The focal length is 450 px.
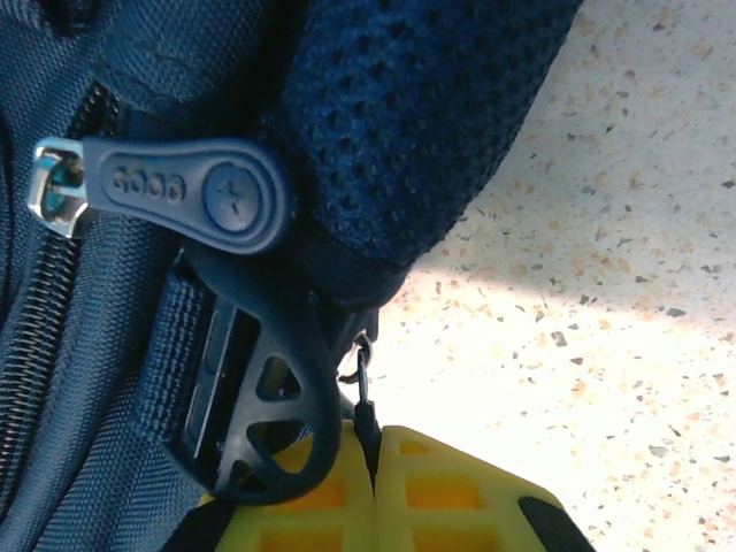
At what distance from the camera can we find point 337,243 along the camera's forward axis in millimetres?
60

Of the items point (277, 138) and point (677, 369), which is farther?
point (677, 369)

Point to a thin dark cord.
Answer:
[366,415]

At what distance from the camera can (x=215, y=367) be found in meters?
0.061

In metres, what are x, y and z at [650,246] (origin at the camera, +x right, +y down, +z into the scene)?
(0.069, -0.008, 0.110)

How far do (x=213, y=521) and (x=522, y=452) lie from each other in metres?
0.102

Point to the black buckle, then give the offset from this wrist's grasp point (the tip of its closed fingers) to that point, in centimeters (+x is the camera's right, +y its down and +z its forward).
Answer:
[259, 396], offset (-1.6, -1.9, -3.4)

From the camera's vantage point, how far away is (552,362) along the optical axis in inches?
4.90

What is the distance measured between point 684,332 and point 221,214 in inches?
4.51

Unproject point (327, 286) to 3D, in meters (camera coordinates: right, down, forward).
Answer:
(-0.006, 0.001, 0.061)

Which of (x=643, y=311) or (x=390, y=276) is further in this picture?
(x=643, y=311)

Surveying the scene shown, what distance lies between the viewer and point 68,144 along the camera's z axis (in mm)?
70

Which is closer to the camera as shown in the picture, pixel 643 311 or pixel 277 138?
pixel 277 138

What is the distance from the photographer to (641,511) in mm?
126

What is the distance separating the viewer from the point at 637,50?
0.102 meters

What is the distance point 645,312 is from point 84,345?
0.409ft

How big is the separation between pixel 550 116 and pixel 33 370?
0.124 m

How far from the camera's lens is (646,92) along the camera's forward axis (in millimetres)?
103

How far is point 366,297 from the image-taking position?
0.063 meters
